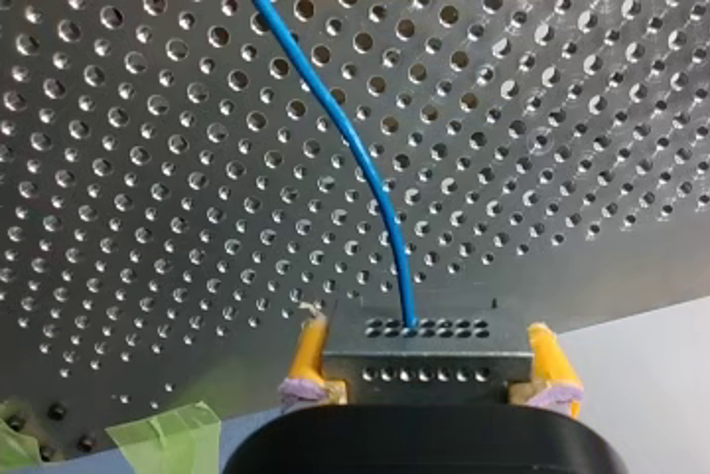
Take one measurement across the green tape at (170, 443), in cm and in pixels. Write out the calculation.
Actual size ≈ 6.8 cm
Opposite edges: (113, 438), (217, 438)
Size in the image = 217 − 113 = 104 px
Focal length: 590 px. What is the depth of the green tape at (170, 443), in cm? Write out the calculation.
Depth = focal length × actual size / size in the image = 590 × 6.8 / 104 = 38.6 cm
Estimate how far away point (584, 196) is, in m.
0.313
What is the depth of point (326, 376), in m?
0.113
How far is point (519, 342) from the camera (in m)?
0.114
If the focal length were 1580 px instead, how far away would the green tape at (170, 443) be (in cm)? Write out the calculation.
Depth = focal length × actual size / size in the image = 1580 × 6.8 / 104 = 103.3 cm
